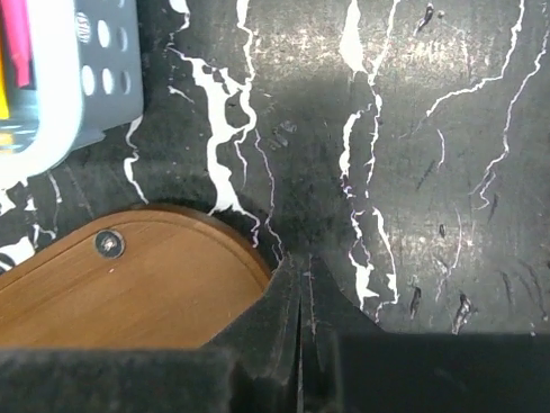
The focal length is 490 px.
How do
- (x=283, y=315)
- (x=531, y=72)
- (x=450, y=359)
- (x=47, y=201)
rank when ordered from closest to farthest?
1. (x=450, y=359)
2. (x=283, y=315)
3. (x=531, y=72)
4. (x=47, y=201)

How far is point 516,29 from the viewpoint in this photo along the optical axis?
0.595ft

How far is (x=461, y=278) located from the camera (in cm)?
20.7

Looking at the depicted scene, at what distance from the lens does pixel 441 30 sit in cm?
18.4

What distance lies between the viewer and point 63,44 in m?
0.116

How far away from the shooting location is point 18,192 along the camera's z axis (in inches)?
8.54

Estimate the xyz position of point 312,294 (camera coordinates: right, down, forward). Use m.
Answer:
(0.008, 0.019, 0.108)

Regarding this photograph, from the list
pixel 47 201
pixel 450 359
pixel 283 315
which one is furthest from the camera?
pixel 47 201

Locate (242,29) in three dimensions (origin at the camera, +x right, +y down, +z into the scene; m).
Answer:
(-0.013, -0.069, 0.192)

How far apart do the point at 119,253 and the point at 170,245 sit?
0.065ft

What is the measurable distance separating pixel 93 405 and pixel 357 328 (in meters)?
0.061

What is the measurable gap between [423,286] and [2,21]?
19.6 cm

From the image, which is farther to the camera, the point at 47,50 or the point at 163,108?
the point at 163,108

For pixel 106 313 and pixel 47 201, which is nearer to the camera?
pixel 106 313

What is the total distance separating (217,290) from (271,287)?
0.078m

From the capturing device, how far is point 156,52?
197mm

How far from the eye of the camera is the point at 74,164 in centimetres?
21.1

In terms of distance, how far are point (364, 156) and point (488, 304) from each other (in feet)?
0.281

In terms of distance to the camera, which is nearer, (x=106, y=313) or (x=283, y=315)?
(x=283, y=315)

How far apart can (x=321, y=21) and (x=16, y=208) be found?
15.2 centimetres

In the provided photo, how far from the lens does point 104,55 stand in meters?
0.154

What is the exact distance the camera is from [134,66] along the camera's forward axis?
185mm

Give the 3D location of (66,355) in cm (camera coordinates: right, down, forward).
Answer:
(-1.5, 1.0, 3.5)
